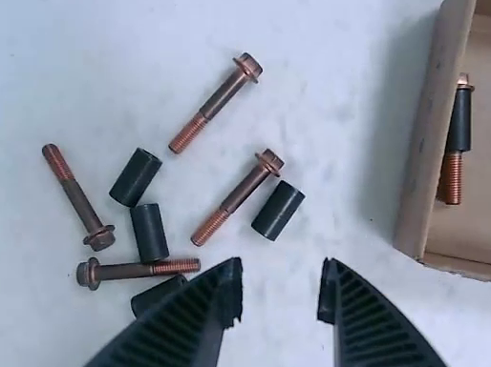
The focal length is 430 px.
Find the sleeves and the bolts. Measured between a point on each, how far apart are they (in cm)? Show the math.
Sleeves: pixel (136, 176), depth ≈ 26.2 cm
Bolts: pixel (224, 93), depth ≈ 25.9 cm
Difference across the image ≈ 7.4 cm
Depth difference = 26.2 − 25.9 = 0.3 cm
Distance = √(difference across the image² + depth difference²) = √(7.4² + 0.3²) = 7.4 cm
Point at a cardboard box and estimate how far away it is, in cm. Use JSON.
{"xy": [437, 134], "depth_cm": 21.7}
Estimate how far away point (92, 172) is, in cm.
28.0
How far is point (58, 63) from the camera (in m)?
0.282
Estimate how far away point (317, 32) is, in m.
0.264
